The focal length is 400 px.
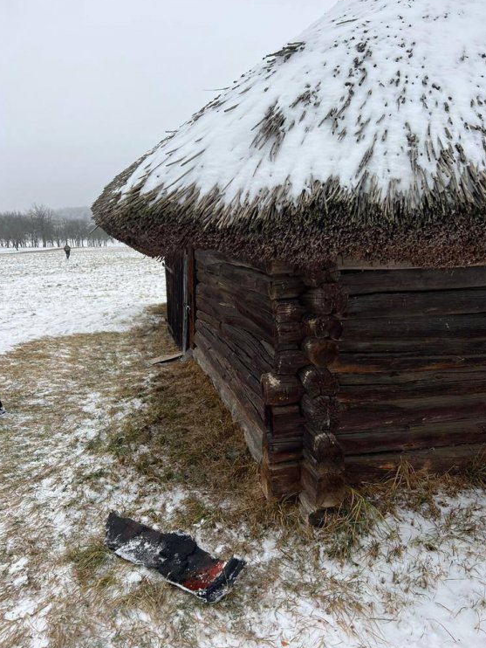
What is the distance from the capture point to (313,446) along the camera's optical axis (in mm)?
2823

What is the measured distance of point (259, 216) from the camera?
237 cm

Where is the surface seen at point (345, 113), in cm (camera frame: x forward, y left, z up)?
(269, -70, 143)

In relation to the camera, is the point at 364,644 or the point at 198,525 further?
the point at 198,525

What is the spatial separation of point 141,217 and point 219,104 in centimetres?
164

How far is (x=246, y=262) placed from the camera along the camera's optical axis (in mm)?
3428

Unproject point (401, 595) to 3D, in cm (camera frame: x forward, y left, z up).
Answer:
(240, -96, -164)

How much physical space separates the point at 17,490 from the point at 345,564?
281cm

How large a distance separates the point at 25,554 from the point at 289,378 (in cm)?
224

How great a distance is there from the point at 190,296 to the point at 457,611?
4.91 metres

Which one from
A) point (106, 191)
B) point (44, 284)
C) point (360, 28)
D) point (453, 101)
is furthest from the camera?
point (44, 284)

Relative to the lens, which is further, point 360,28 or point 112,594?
point 360,28

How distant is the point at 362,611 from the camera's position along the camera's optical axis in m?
2.31

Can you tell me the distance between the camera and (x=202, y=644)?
2.20 m

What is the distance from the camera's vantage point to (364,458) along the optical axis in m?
3.08

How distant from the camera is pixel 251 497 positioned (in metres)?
3.21

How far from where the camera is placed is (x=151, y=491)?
3.43m

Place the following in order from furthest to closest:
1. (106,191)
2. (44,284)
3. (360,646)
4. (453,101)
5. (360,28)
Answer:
(44,284) → (106,191) → (360,28) → (453,101) → (360,646)

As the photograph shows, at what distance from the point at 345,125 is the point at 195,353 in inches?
171

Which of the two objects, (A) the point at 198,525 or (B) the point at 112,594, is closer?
(B) the point at 112,594

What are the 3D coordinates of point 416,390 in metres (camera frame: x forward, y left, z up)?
(3.03, -1.33, -0.51)

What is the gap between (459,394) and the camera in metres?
3.09

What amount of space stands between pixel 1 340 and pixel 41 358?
5.78ft
